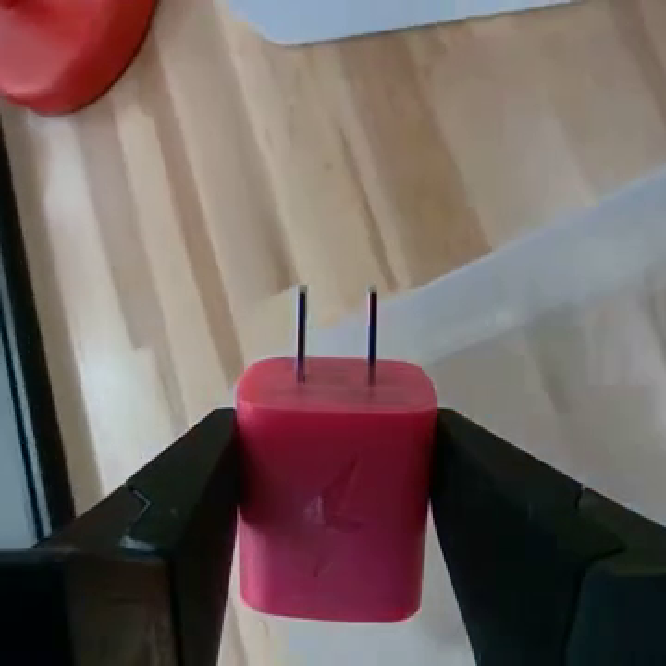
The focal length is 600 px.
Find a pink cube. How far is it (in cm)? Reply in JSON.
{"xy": [333, 485], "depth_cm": 9.3}
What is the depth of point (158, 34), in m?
0.364
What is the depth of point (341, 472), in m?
0.092
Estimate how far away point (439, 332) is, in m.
0.268
